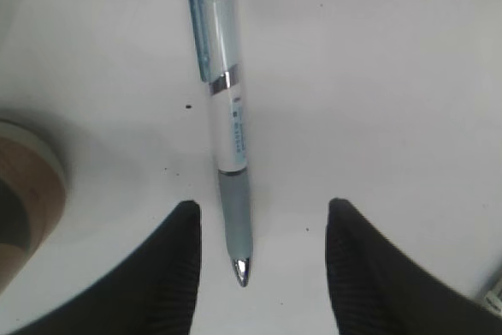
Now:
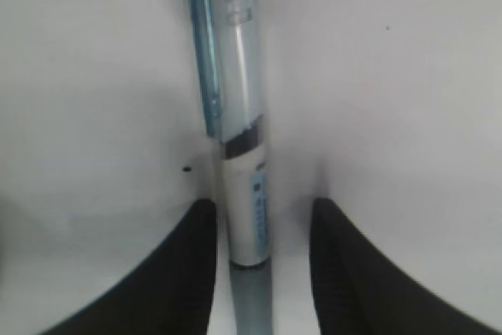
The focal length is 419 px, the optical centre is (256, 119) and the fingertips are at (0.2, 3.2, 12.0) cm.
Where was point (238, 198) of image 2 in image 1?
[221, 122]
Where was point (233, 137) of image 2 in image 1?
[217, 78]
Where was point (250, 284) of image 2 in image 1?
[231, 185]
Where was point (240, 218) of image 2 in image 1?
[223, 137]
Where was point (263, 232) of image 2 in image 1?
[241, 147]
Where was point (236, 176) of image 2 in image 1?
[220, 106]
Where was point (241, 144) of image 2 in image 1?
[223, 82]
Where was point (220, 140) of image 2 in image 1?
[209, 82]
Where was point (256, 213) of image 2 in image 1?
[234, 133]
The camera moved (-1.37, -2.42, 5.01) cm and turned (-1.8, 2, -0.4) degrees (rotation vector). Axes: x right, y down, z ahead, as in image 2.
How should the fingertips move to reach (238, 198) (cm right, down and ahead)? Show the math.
Same point in image 1: (221, 122)
Lens distortion: small
Corrected for the turn = (221, 122) rotated by (1.8, -2, 0.4) degrees = (206, 109)
Parallax in y = 109 - 198 = -89 px
Pixels from centre = 109 - 119 = -10 px
Depth = (focal length × move down - pixels from centre × move ahead) / parallax = (419 × (-2.42) - (-10) × 5.01) / (-89) = (-1013.98 - (-50.1)) / (-89) = -963.88 / (-89) = 10.8 cm
Right of the camera = (x - centre x) × depth / focal length = (238 - 256) × 10.8 / 419 = -0.5 cm
Down from the camera = (y - centre y) × depth / focal length = (198 - 119) × 10.8 / 419 = 2.0 cm
From the fingertips = (right, down, depth) - fingertips = (-0.5, 2.0, 10.8) - (0.2, 3.2, 12.0) = (-0.7, -1.2, -1.2) cm
Between the fingers? maybe
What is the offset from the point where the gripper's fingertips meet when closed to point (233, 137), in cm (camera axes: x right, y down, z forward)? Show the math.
Same point in image 1: (217, 78)
Lens distortion: small
Corrected for the turn = (217, 78) rotated by (1.8, -2, 0.4) degrees = (202, 64)
Parallax in y = 64 - 137 = -73 px
Pixels from centre = 64 - 119 = -55 px
Depth = (focal length × move down - pixels from centre × move ahead) / parallax = (419 × (-2.42) - (-55) × 5.01) / (-73) = (-1013.98 - (-275.55)) / (-73) = -738.43 / (-73) = 10.1 cm
Right of the camera = (x - centre x) × depth / focal length = (233 - 256) × 10.1 / 419 = -0.6 cm
Down from the camera = (y - centre y) × depth / focal length = (137 - 119) × 10.1 / 419 = 0.4 cm
From the fingertips = (right, down, depth) - fingertips = (-0.6, 0.4, 10.1) - (0.2, 3.2, 12.0) = (-0.8, -2.8, -1.9) cm
Between the fingers? no
